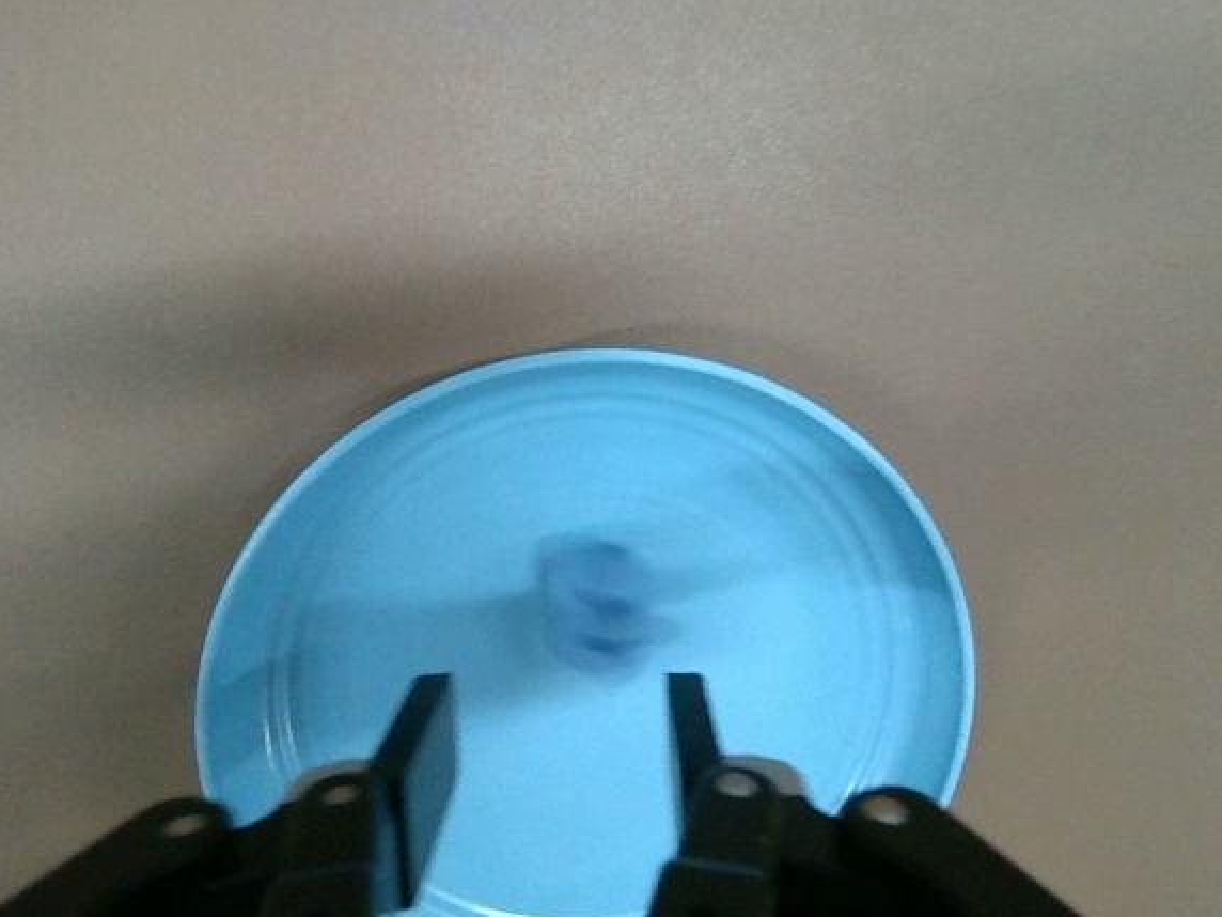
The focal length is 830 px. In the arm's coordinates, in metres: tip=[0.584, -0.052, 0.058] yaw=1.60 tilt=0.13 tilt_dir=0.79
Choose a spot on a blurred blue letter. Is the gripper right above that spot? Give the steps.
Blurred blue letter: pixel (599, 599)
Spot straight below the gripper: (552, 595)
Error right in the picture: about 0.013 m
Error up in the picture: about -0.001 m
Picture right, in the arm's axes = (cos(yaw), sin(yaw)) = (cos(1.60), sin(1.60)) = (-0.029, 1.000)
Picture up, in the arm's axes = (-sin(yaw), cos(yaw)) = (-1.000, -0.029)
Move = error right * picture right + error up * picture up = 0.013 * (-0.029, 1.000) + (-0.001) * (-1.000, -0.029) = (0.001, 0.013) m
Target = tip + move = (0.584, -0.052) + (0.001, 0.013) = (0.585, -0.039) m
Length of the move = sqrt(0.001^2 + 0.013^2) = 0.013 m
Lined up (within 0.02 m)? 0.013 < 0.02, so yes
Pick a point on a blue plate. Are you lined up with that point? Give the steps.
Blue plate: pixel (823, 518)
Spot straight below the gripper: (552, 595)
Error right in the picture: about 0.072 m
Error up in the picture: about 0.019 m
Picture right, in the arm's axes = (cos(yaw), sin(yaw)) = (cos(1.60), sin(1.60)) = (-0.029, 1.000)
Picture up, in the arm's axes = (-sin(yaw), cos(yaw)) = (-1.000, -0.029)
Move = error right * picture right + error up * picture up = 0.072 * (-0.029, 1.000) + 0.019 * (-1.000, -0.029) = (-0.021, 0.071) m
Target = tip + move = (0.584, -0.052) + (-0.021, 0.071) = (0.563, 0.019) m
Length of the move = sqrt((-0.021)^2 + 0.071^2) = 0.074 m
Lined up (within 0.02 m)? 0.074 >= 0.02, so no
